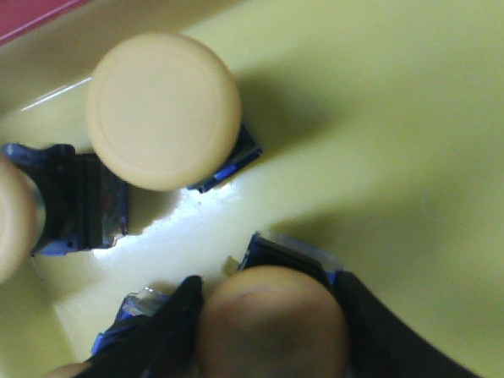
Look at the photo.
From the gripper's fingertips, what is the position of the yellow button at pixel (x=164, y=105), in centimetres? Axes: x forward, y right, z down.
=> [-1.4, -2.8, -5.3]
